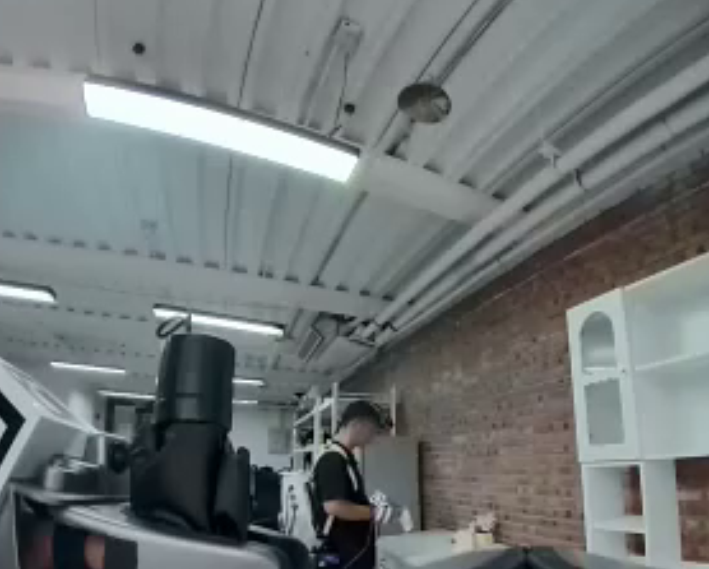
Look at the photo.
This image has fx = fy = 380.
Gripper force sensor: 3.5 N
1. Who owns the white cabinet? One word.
Unknown
2. How much distance separates the camera from the spot @ (195, 445)?
0.20 m
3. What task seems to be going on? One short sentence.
A person seems to be handling a white object by a table, but the exact task is unclear.
4. Let me know the depth of the point at (345, 381).
5.46 m
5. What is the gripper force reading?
3.5 N
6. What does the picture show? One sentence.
It shows an indoor space with a brick wall, a white ceiling with pipes and long lights, a white cabinet, a person in dark clothes, and black and silver equipment up close.
